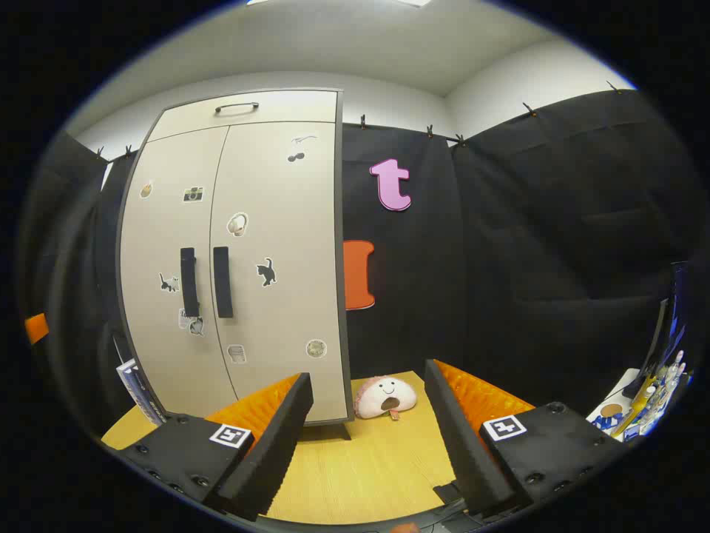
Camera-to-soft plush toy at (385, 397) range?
28.0 inches
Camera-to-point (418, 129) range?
47.0 inches
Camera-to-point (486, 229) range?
41.0 inches
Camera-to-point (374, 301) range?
45.2 inches
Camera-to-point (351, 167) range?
43.5 inches
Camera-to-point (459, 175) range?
46.4 inches
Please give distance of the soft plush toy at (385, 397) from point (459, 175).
51.7 inches
